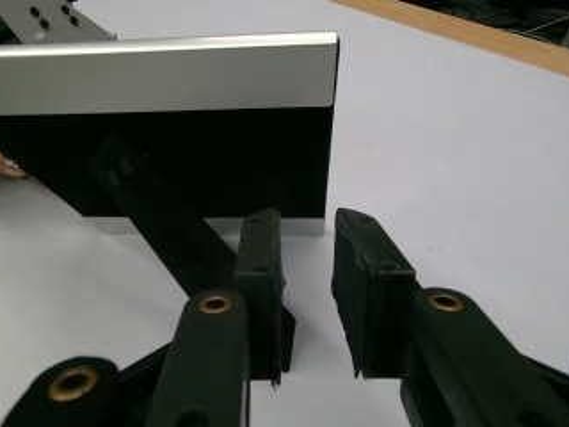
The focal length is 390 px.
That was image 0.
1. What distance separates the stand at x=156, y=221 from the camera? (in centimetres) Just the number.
18
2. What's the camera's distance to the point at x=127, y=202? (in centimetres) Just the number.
18
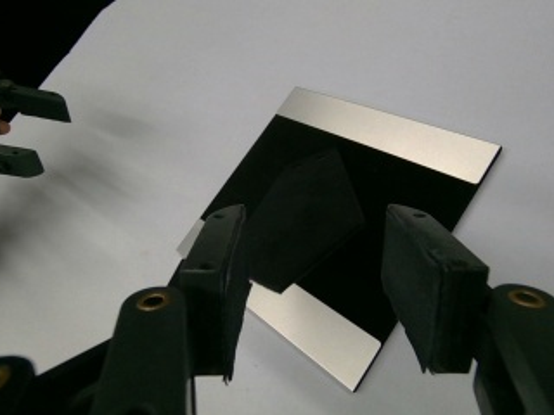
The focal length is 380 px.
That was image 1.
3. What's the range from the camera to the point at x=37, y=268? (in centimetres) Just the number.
34
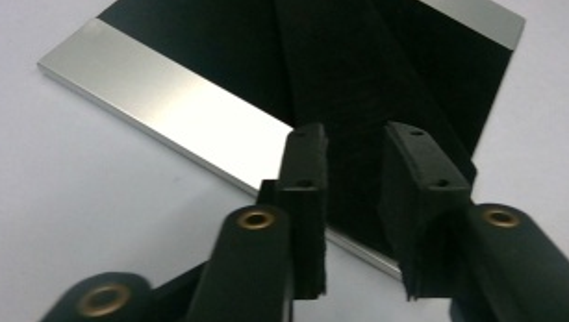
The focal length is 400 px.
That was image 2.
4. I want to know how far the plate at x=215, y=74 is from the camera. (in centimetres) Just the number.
17
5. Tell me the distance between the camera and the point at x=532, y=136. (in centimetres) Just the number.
17
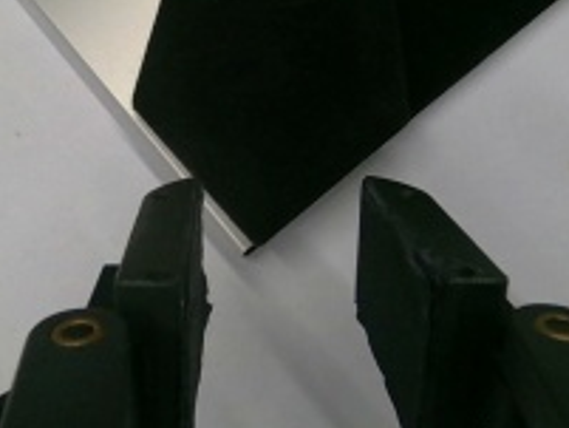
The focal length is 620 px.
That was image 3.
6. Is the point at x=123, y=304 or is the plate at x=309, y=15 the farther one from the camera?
plate at x=309, y=15
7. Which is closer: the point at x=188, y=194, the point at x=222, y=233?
point at x=188, y=194
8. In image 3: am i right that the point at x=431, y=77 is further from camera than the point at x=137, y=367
Yes
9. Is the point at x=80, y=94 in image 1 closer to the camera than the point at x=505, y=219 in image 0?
No
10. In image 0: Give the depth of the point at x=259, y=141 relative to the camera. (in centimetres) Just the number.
17
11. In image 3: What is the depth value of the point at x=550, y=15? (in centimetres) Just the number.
17
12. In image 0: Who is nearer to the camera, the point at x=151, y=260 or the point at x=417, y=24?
point at x=151, y=260
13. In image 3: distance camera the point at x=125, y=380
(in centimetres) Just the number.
6
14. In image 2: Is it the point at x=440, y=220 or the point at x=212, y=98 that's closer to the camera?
point at x=440, y=220
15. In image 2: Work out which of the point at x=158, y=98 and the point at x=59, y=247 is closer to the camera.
point at x=59, y=247
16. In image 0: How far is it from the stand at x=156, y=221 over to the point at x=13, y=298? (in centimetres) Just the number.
14
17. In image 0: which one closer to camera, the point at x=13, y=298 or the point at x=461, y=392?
point at x=461, y=392
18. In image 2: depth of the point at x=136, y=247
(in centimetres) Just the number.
13
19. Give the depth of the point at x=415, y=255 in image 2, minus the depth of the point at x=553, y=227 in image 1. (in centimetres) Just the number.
-11
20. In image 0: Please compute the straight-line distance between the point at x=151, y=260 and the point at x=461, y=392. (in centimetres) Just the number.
23
